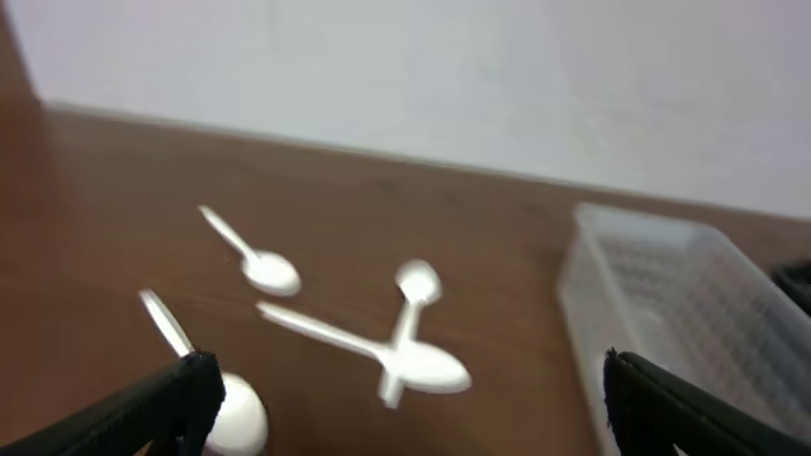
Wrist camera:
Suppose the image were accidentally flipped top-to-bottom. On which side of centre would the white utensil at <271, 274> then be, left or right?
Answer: left
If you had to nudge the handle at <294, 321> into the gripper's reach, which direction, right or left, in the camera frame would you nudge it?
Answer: right
